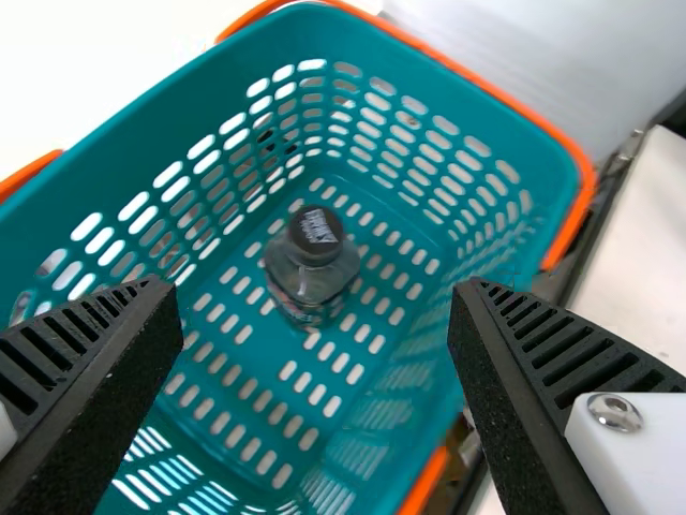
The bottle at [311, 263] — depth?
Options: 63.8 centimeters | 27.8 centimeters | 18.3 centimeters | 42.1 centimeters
27.8 centimeters
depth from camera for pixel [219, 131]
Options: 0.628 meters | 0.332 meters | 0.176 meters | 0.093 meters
0.332 meters
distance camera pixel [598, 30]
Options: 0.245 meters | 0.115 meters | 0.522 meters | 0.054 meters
0.522 meters
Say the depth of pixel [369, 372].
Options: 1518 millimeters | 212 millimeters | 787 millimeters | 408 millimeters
408 millimeters
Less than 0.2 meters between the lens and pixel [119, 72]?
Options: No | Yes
No
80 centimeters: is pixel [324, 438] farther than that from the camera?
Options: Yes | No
No
